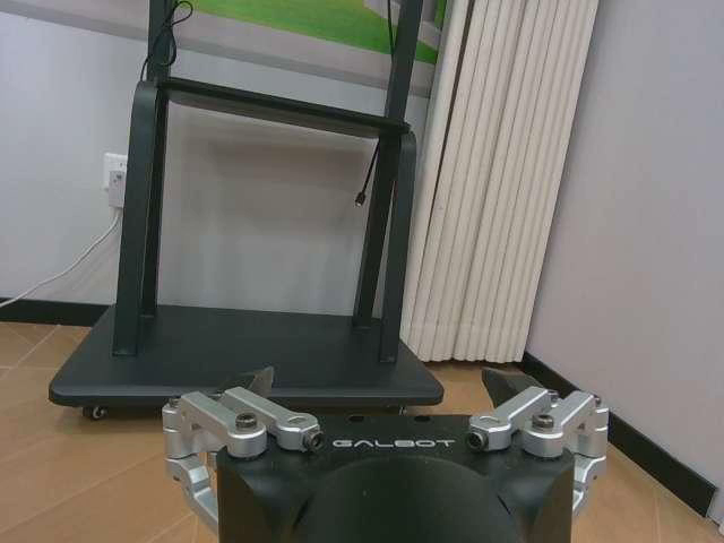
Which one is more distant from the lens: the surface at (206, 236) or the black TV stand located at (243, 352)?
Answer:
The surface at (206, 236)
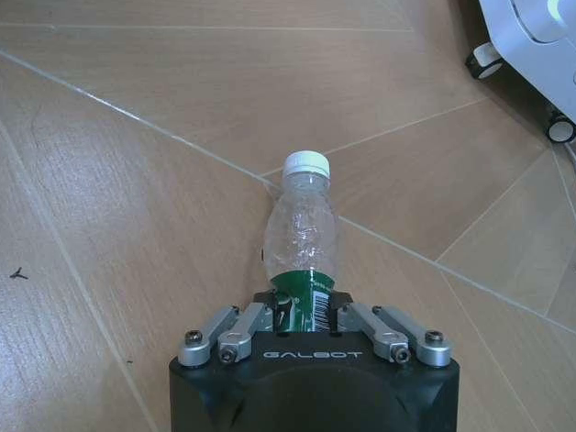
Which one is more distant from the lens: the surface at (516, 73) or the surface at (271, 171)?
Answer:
The surface at (516, 73)
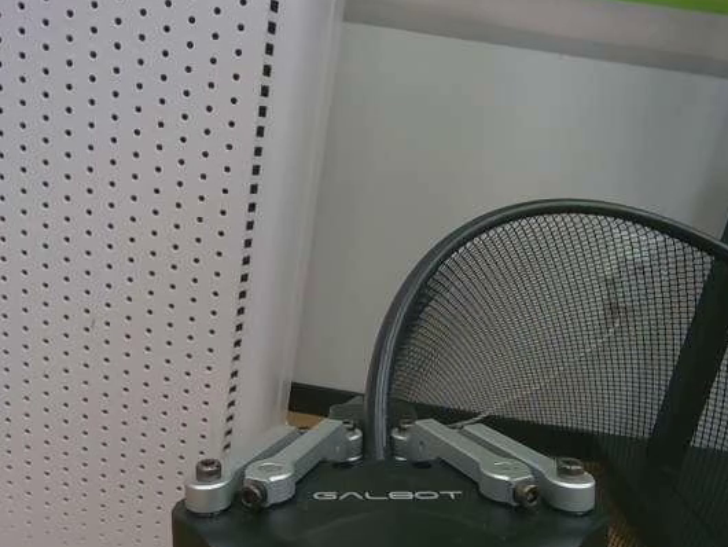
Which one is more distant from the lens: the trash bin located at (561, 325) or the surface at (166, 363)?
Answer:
The trash bin located at (561, 325)
